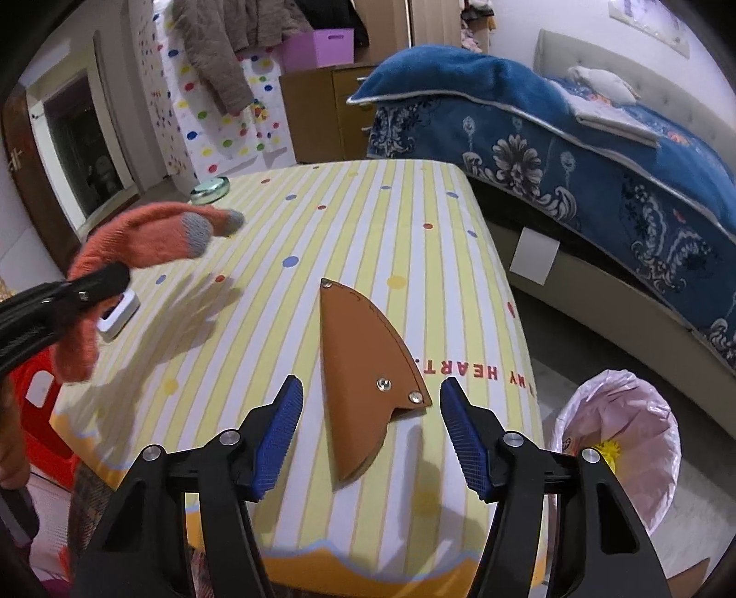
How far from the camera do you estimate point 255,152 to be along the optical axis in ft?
4.248

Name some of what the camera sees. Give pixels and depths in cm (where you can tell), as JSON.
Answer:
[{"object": "glove", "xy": [138, 239], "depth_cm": 11.9}, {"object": "pink bag", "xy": [617, 446]}, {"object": "brown leather sheath", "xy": [368, 368], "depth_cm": 15.6}]

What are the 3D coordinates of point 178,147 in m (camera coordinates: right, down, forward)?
(-1.044, -0.893, 1.076)

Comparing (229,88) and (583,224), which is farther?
(229,88)

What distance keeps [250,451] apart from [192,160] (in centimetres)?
154.0

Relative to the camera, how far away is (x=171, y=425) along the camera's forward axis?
147 millimetres

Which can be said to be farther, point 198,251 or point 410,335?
point 410,335

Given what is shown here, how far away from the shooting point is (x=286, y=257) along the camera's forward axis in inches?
9.72

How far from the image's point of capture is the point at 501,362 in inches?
6.73

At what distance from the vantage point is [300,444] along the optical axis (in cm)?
14.1

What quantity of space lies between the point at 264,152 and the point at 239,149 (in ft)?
0.536

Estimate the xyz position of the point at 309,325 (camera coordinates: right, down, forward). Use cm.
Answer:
(-4.3, 0.9, 19.5)

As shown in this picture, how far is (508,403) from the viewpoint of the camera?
152 millimetres

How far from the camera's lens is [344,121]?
1.156m

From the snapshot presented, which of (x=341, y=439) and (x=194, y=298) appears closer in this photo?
(x=341, y=439)

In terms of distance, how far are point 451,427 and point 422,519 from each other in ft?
0.195

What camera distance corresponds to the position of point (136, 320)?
214 millimetres

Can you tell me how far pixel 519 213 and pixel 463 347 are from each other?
41.9 cm
